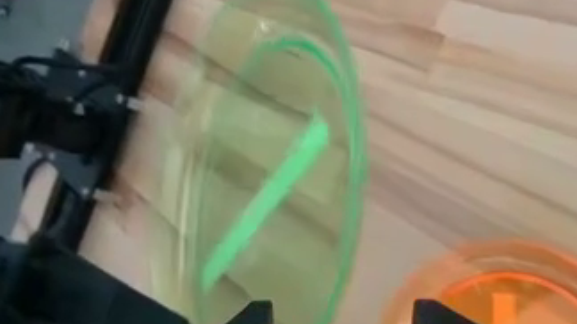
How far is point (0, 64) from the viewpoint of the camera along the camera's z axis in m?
0.567

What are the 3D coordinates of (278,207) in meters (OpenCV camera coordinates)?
(-0.008, 0.036, 0.453)

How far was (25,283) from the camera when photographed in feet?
0.799

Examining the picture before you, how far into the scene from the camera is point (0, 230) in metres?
0.834

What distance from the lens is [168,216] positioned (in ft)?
1.811

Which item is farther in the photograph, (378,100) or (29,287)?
(378,100)

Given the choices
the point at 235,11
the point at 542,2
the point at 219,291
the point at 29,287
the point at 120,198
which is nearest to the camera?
the point at 29,287

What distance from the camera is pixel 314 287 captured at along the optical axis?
0.410 metres

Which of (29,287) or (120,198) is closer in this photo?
(29,287)

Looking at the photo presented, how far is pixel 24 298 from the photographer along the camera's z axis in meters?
0.241

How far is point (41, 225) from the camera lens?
0.705 meters

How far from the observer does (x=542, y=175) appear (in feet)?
1.038

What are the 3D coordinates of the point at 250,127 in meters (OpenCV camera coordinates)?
(-0.032, -0.028, 0.498)

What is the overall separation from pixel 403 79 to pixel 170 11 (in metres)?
0.323

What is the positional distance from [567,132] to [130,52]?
0.465 metres

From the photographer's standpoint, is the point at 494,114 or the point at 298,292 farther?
the point at 298,292

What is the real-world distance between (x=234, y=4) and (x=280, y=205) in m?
0.210

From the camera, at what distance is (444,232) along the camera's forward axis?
0.349m

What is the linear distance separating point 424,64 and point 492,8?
0.173ft

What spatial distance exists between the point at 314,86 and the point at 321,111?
0.024 metres

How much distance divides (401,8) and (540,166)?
0.156m

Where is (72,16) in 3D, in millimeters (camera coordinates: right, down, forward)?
(-968, -643, 2679)

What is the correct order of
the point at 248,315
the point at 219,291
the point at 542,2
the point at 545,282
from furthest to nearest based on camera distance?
the point at 219,291 → the point at 542,2 → the point at 545,282 → the point at 248,315
